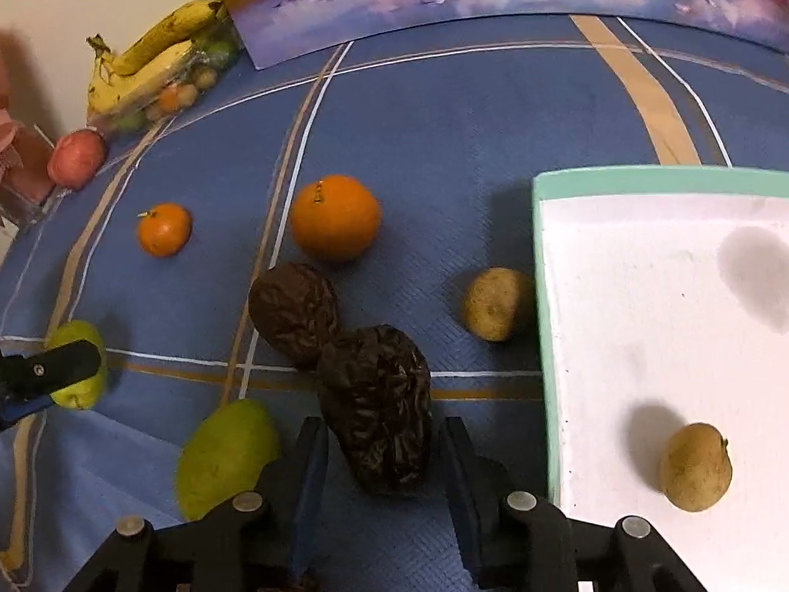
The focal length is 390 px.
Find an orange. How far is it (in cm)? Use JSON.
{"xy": [333, 216], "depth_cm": 15.1}
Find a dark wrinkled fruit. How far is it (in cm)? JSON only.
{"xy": [372, 372], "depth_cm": 11.2}
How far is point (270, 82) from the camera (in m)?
0.281
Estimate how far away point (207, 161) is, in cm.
25.1
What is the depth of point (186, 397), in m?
0.170
